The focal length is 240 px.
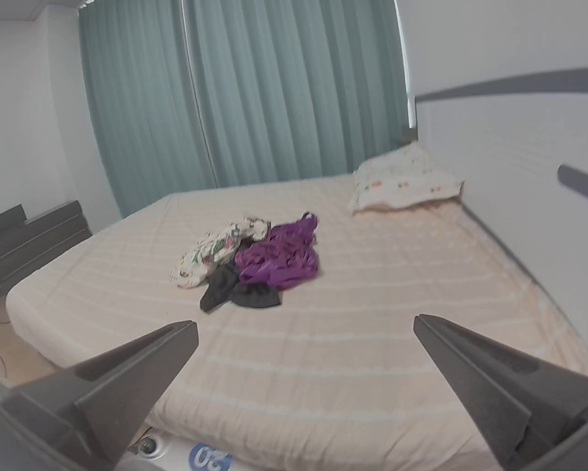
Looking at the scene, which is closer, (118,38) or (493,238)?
(493,238)

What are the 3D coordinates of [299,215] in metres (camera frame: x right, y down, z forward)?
(0.023, -0.085, 1.021)

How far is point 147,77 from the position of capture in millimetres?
1774

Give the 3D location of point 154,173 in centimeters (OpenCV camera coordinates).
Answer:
(-151.8, -63.1, 229.0)

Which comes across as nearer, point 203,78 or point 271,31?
point 271,31

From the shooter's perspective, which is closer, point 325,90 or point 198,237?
point 198,237

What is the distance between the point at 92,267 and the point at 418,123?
1842 mm

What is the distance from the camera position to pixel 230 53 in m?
1.546

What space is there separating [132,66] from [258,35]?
1411 mm

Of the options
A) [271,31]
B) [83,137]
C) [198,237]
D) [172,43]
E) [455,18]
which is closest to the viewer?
[455,18]

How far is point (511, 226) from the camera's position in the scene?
1.532ft

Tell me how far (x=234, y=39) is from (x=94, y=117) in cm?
203.9

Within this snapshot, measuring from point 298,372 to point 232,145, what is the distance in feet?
6.317

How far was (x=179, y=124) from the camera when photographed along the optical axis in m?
1.947

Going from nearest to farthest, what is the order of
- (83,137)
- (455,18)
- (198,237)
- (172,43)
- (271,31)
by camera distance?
(455,18) < (198,237) < (271,31) < (172,43) < (83,137)

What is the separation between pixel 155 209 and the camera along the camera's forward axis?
5.097ft

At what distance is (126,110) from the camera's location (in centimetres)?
198.7

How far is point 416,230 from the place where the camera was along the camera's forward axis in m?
0.726

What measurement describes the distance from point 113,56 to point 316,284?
3.014m

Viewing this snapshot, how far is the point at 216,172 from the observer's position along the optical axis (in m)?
2.091

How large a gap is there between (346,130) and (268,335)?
64.36 inches

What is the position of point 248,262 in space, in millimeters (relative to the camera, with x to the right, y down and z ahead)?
(-117, 71, 616)

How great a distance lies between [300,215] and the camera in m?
1.019
